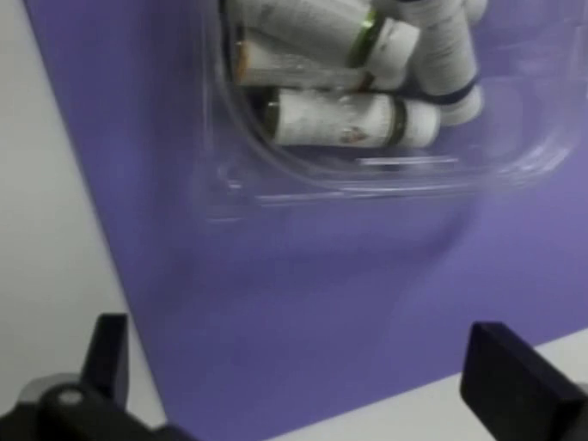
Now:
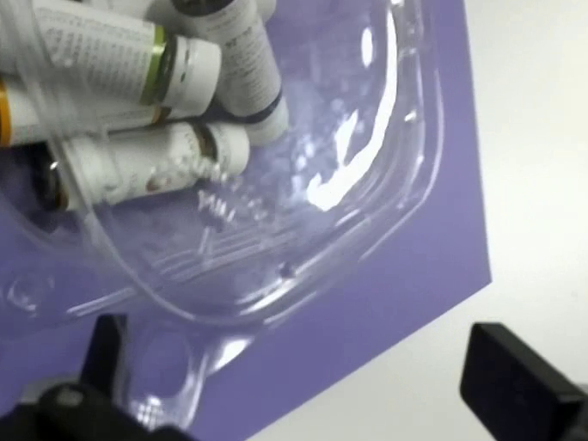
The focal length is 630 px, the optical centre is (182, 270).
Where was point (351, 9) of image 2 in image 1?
[563, 15]
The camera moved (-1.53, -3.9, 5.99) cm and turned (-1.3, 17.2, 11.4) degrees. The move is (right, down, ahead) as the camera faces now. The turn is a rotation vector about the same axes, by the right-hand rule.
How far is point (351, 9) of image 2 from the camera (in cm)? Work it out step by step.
Same point in image 1: (563, 15)
Lens distortion: small
Corrected for the turn = (563, 15) rotated by (1.3, -17.2, -11.4) degrees = (291, -19)
Shift in x = 291 - 351 = -60 px
Pixels from centre = 291 - 182 = 109 px
Depth = (focal length · move right - pixels from centre · move ahead) / shift = (630 · (-1.53) - 109 · 5.99) / (-60) = (-963.9 - 652.91) / (-60) = -1616.81 / (-60) = 26.9 cm
